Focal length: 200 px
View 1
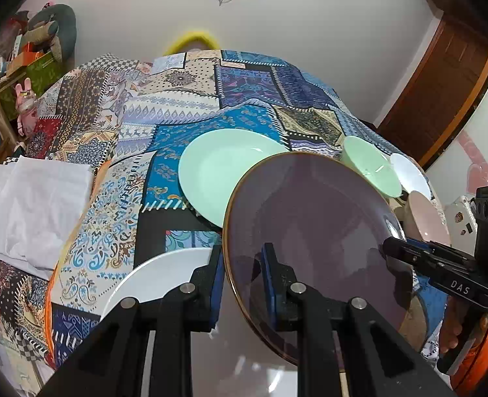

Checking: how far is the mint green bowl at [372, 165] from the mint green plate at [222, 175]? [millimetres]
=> 298mm
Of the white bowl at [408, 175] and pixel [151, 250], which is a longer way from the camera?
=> the white bowl at [408, 175]
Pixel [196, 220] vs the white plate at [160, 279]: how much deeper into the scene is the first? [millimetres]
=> 60mm
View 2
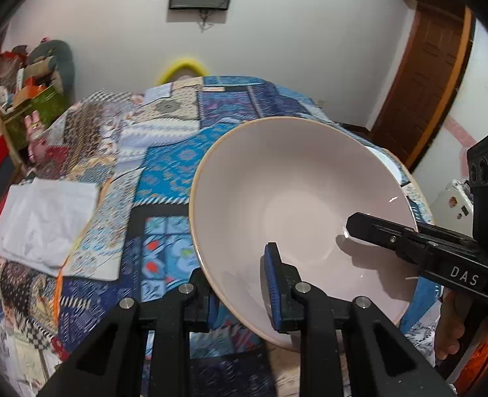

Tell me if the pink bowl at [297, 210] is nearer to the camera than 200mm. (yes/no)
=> yes
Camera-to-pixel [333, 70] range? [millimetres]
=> 1446mm
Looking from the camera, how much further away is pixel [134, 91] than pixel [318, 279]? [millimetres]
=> 1072mm
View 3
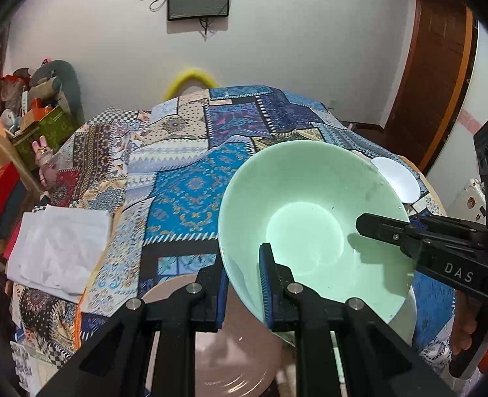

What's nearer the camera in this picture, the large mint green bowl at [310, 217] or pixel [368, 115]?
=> the large mint green bowl at [310, 217]
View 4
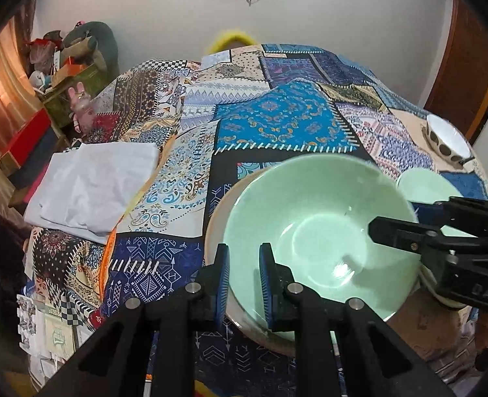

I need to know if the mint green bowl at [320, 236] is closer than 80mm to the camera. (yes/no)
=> no
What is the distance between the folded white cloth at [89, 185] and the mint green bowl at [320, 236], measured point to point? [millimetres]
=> 533mm
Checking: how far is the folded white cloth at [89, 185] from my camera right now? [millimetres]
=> 405mm
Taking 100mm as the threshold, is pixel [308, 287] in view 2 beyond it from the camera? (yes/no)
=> no
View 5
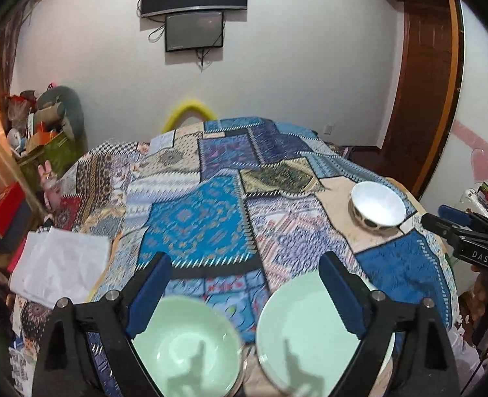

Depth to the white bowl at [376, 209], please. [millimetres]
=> 415mm
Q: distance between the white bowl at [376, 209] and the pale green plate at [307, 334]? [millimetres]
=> 354mm
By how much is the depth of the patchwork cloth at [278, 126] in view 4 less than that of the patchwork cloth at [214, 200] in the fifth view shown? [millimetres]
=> 147mm
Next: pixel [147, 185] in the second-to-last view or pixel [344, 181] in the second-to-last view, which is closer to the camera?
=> pixel [344, 181] in the second-to-last view
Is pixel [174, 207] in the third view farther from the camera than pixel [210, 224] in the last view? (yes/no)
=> no
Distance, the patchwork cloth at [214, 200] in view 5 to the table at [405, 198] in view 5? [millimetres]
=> 489mm
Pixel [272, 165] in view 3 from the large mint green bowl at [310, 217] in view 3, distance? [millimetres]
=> 55mm
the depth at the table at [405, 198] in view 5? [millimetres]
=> 392mm
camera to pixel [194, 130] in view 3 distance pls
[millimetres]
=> 614mm
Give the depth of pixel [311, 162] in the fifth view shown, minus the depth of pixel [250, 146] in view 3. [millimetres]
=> 150mm
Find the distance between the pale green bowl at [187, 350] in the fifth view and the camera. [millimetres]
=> 193mm
